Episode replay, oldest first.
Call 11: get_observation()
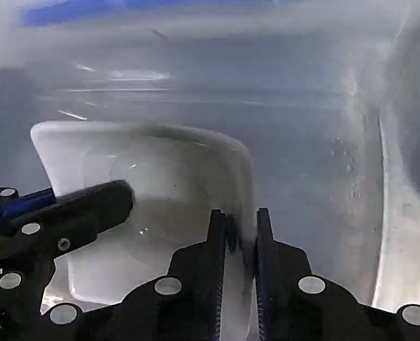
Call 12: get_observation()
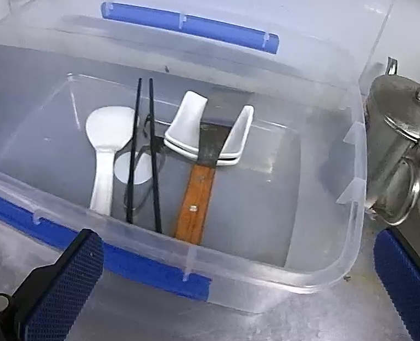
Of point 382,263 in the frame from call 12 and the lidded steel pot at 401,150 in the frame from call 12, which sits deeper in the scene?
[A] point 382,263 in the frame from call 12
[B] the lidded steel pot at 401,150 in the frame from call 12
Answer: [B] the lidded steel pot at 401,150 in the frame from call 12
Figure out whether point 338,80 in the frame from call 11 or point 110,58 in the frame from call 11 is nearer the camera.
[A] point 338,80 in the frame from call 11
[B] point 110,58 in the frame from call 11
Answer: [A] point 338,80 in the frame from call 11
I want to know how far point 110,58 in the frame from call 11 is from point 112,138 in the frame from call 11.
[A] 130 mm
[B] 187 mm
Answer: [B] 187 mm
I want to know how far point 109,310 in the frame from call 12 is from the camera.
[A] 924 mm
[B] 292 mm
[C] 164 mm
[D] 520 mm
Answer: [B] 292 mm
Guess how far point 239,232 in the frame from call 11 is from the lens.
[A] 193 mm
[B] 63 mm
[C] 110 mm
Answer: [C] 110 mm
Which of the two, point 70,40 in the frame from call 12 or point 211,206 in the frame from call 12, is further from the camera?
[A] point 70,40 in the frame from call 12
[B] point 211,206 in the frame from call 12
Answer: [A] point 70,40 in the frame from call 12
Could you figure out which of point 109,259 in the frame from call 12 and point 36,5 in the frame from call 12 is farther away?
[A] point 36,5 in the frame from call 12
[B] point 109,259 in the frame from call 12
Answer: [A] point 36,5 in the frame from call 12
